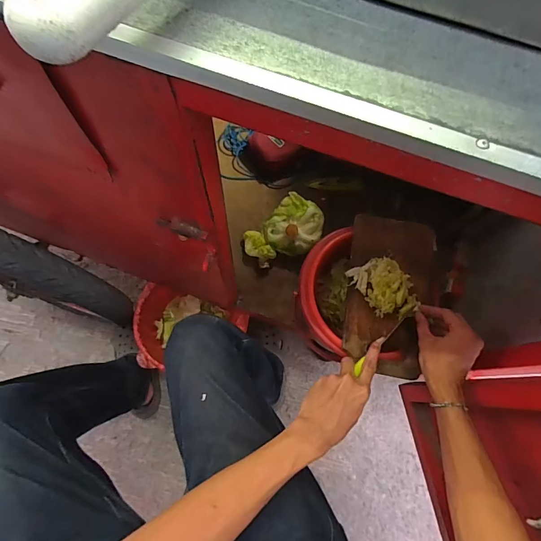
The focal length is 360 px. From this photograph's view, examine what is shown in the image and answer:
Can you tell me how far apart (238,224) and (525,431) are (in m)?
0.68

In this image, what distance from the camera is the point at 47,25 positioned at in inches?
5.96

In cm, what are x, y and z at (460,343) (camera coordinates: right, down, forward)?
(26.8, 10.3, 50.5)

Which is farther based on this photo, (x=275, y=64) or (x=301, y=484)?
(x=301, y=484)

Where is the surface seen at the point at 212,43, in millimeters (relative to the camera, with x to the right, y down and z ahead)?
(-34, -134, 211)

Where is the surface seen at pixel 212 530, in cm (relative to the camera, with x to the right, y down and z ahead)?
(-5.4, 24.4, 33.6)

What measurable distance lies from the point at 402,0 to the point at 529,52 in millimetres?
86

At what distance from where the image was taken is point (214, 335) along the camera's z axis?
0.57 m

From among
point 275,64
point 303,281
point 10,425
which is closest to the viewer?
point 275,64

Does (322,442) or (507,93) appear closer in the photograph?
(507,93)

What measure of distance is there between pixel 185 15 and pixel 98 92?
0.09m

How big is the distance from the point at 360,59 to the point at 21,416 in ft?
2.02

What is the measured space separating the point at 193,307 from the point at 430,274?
1.951ft

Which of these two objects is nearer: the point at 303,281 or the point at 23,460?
the point at 23,460

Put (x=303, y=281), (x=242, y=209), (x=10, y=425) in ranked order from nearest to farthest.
(x=10, y=425) < (x=303, y=281) < (x=242, y=209)

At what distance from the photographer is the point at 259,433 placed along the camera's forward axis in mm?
491

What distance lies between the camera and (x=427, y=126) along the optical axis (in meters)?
0.20

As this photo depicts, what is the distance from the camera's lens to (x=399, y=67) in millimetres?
214

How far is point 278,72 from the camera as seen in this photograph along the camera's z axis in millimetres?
208

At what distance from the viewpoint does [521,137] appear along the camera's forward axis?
7.95 inches

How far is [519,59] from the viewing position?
0.22 m

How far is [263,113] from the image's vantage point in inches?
8.80

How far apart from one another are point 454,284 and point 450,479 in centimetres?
48.9
